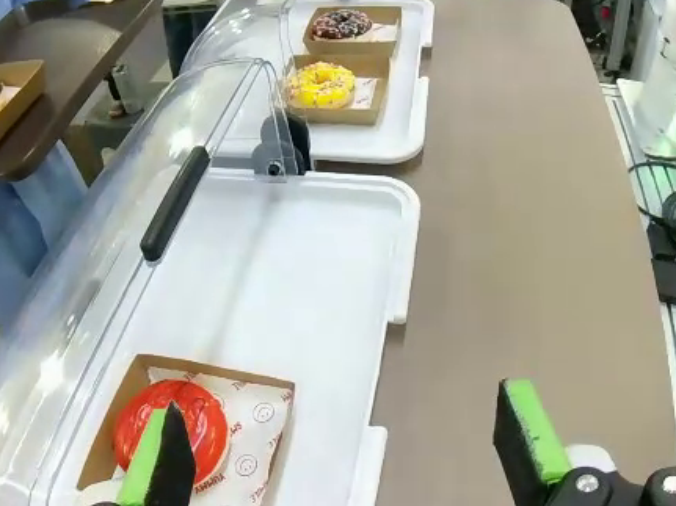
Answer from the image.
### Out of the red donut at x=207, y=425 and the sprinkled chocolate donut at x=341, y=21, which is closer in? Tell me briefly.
It looks like the red donut is nearer.

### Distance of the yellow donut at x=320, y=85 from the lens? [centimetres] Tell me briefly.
The camera is 71.7 centimeters from the yellow donut at x=320, y=85.

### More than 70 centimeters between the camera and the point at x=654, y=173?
Yes

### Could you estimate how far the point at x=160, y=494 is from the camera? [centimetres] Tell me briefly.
It's roughly 11.7 centimeters from the lens.

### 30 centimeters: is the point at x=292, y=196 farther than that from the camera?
Yes

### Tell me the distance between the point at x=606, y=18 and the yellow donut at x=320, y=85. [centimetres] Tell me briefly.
roughly 218.4 centimeters

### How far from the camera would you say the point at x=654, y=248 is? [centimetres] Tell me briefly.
It's roughly 71.1 centimeters from the lens.

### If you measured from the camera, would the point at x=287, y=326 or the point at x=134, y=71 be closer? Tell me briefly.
The point at x=287, y=326 is the nearer one.

